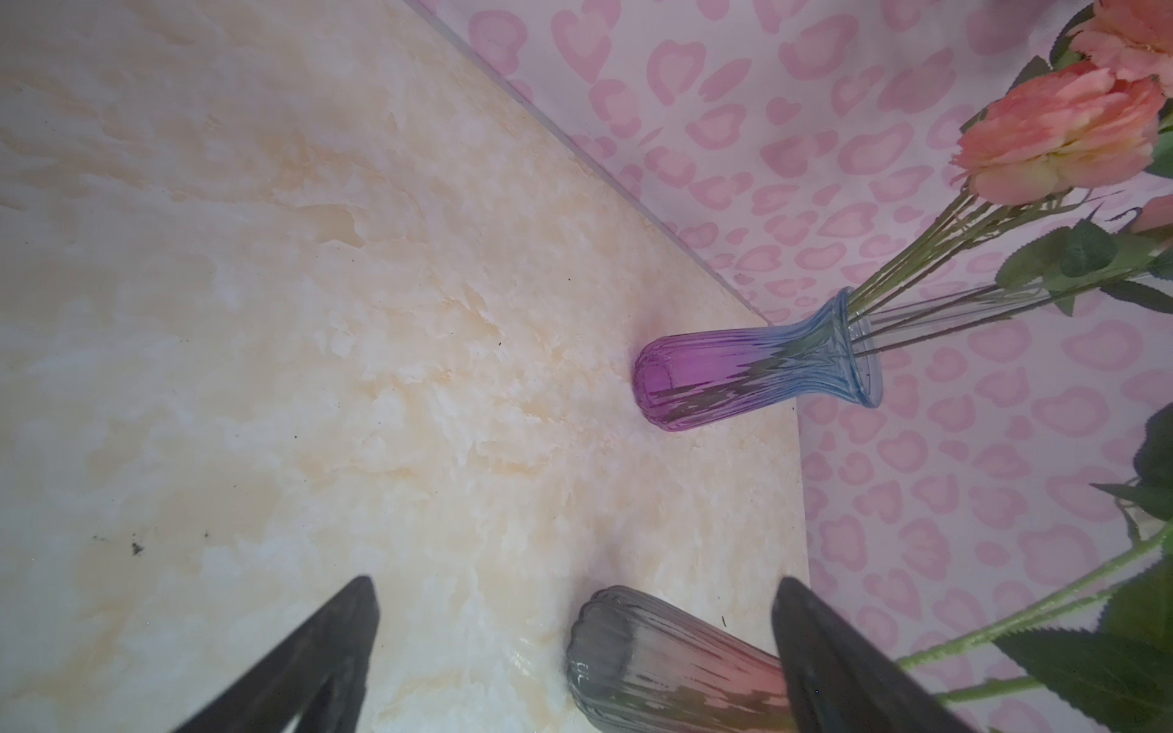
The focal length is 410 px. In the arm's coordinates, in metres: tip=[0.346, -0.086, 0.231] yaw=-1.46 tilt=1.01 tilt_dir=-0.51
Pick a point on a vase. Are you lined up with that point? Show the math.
Vase: at (702, 377)
Going straight down, the gripper lands at: (317, 540)
Error right in the picture ≈ 0.316 m
Error up in the picture ≈ 0.135 m
Picture right, in the arm's axes = (cos(yaw), sin(yaw)) = (cos(-1.46), sin(-1.46)) = (0.111, -0.994)
Picture up, in the arm's axes = (-sin(yaw), cos(yaw)) = (0.994, 0.111)
Move = error right × picture right + error up × picture up = 0.316 × (0.111, -0.994) + 0.135 × (0.994, 0.111) = (0.169, -0.299) m
Goal = tip + move = (0.346, -0.086) + (0.169, -0.299) = (0.515, -0.385) m
Distance to move = √(0.169² + (-0.299)²) = 0.343 m
Lined up (within 0.02 m)? 0.343 ≥ 0.02, so no
